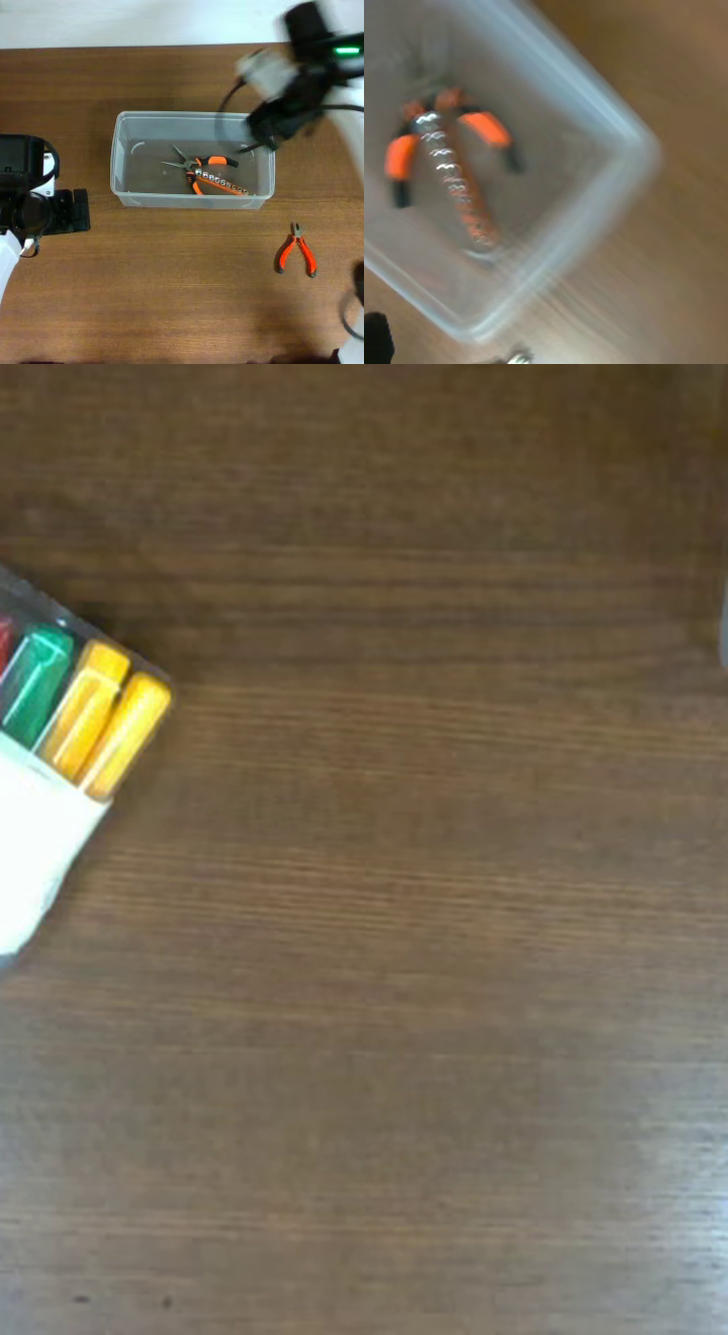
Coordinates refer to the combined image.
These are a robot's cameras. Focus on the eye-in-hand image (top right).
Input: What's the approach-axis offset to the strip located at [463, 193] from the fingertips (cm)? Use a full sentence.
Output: Depth-wise, along the approach, the strip located at [463, 193] lies in front of the fingers by 22.9 centimeters.
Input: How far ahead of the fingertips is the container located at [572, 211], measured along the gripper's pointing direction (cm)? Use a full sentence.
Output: The container located at [572, 211] lies ahead of the gripper tips, along the gripper axis, by 22.9 centimeters.
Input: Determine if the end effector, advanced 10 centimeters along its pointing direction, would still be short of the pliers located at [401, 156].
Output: yes
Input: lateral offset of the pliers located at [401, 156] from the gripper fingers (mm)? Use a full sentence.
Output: To be in line with the pliers located at [401, 156], the fingertips should slide 140 millimeters to the left.
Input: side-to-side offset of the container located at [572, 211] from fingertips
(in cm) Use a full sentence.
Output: To line the gripper up with the container located at [572, 211], it needs to move 1.2 centimeters to the right.
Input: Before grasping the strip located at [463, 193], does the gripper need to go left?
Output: yes
